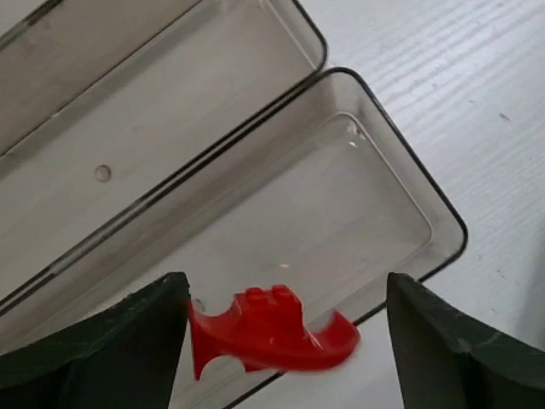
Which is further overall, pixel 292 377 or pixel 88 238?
pixel 292 377

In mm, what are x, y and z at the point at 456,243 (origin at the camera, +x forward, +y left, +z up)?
(210, -83, -17)

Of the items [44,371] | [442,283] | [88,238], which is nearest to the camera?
[44,371]

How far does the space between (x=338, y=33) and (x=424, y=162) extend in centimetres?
7.1

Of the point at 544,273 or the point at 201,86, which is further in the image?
the point at 201,86

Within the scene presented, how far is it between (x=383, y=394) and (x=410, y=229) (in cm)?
7.7

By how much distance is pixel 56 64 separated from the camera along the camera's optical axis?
216mm

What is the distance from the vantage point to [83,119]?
242 millimetres

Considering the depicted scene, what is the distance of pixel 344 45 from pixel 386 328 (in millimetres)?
131

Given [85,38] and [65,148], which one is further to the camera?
[65,148]

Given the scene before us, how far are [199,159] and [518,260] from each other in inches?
5.69

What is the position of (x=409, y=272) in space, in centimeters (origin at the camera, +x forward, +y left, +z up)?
(21.2, -6.2, -3.1)

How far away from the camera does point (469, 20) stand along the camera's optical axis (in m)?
0.213

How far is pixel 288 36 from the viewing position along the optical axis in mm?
227

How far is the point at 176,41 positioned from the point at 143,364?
0.556ft

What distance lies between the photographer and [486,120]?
0.210 m

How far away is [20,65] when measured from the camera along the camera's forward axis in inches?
7.83

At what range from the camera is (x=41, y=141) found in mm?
245

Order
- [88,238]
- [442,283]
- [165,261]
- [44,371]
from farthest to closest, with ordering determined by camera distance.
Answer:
[165,261] → [442,283] → [88,238] → [44,371]

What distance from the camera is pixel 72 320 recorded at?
0.239 meters

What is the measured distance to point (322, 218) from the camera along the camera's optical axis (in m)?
0.220

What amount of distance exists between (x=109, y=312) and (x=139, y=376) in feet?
0.053

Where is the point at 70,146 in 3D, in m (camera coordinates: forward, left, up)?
(0.243, 0.099, 0.028)
